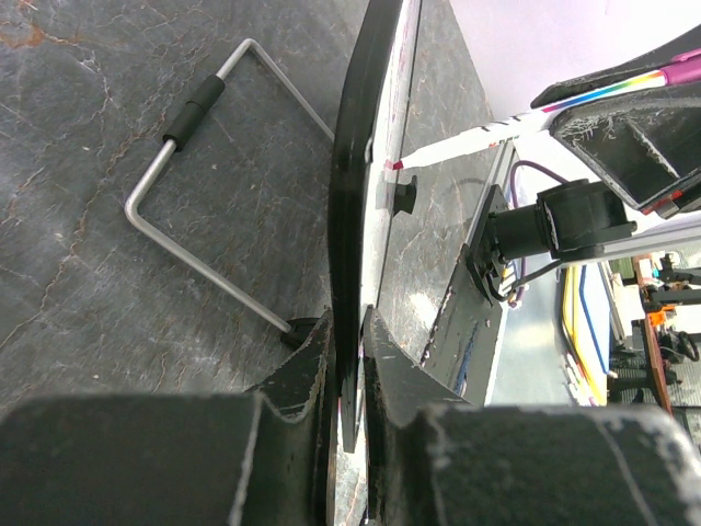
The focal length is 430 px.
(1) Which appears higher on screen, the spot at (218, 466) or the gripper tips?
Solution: the gripper tips
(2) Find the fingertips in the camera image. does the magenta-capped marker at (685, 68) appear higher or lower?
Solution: higher
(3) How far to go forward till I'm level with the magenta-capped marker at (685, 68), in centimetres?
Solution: 10.8
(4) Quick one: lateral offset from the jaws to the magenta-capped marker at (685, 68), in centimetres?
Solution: right 15.0
